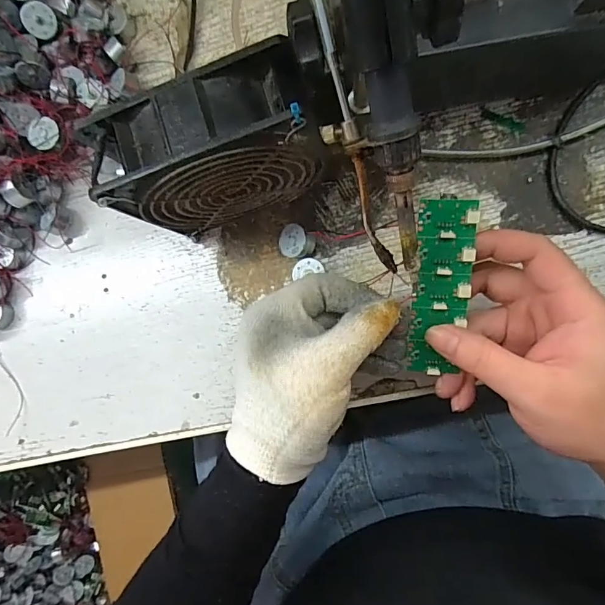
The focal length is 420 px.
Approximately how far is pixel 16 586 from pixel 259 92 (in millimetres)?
642

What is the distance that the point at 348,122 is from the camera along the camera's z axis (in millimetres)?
191

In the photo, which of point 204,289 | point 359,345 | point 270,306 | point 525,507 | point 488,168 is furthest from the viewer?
point 525,507

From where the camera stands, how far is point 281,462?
22.1 cm

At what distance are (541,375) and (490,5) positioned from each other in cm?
19.7

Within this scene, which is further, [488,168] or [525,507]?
[525,507]

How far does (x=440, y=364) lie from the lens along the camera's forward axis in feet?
0.808

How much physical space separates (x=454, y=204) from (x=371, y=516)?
31.2 centimetres

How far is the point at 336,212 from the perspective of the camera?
0.313m

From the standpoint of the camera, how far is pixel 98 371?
13.31 inches

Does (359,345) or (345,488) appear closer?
(359,345)

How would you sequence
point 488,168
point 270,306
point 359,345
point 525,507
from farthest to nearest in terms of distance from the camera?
point 525,507 → point 488,168 → point 270,306 → point 359,345

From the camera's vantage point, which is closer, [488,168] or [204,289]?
[488,168]

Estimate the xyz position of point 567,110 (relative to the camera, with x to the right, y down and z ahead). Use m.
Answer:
(0.177, -0.128, 0.286)

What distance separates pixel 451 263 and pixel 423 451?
0.754 ft

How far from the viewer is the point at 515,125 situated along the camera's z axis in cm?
29.3

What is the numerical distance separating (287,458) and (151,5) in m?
0.359

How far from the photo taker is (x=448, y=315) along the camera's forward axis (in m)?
0.240

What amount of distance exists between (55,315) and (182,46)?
0.781 feet

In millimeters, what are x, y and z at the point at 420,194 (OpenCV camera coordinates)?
(84, -76, 302)

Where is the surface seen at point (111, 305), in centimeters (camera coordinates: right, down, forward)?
(-15.4, 0.3, 33.9)

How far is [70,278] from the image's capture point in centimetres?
34.4

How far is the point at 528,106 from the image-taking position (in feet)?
0.959
